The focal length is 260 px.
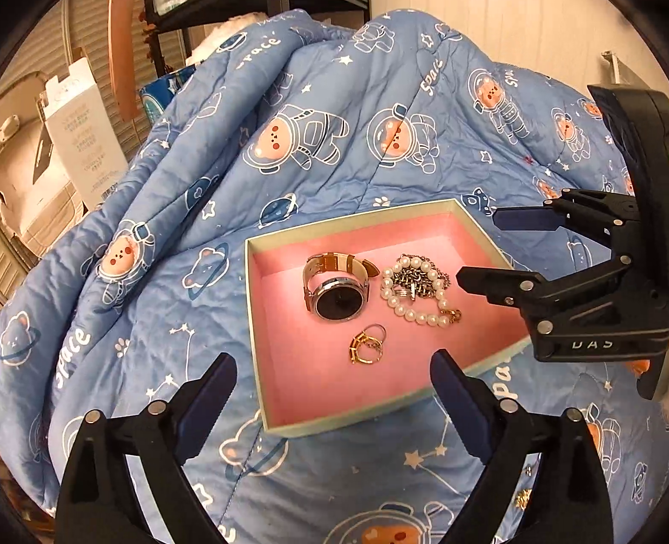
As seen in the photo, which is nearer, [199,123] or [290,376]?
[290,376]

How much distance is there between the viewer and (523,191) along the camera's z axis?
0.308 m

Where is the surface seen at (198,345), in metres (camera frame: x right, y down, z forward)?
(-0.111, 0.059, 0.185)

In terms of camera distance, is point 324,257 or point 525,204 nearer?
point 324,257

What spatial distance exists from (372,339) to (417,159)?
0.752 ft

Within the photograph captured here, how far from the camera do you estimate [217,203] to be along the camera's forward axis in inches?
9.99

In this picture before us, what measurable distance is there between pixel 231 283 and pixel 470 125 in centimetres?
38.6

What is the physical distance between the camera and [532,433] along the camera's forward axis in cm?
4.8

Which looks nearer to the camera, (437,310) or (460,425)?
(460,425)

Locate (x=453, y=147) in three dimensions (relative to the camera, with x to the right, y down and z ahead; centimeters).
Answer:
(16.5, -17.5, 30.6)

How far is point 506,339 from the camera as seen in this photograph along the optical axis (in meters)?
0.183

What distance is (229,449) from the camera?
137mm

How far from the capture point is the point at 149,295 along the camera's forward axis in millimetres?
214

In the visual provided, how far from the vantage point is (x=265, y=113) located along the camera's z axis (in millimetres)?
290

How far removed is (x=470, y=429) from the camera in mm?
67

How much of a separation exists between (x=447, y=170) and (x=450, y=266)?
15.7 cm

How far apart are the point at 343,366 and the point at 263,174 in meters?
0.202

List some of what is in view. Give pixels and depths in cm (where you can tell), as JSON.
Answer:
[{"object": "gold ring", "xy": [362, 348]}, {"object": "blue quilt", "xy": [317, 134], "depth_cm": 24.7}, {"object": "shallow box", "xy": [253, 317], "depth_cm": 16.2}, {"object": "pearl bracelet", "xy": [412, 301]}, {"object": "wristwatch", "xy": [336, 289], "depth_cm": 18.4}]
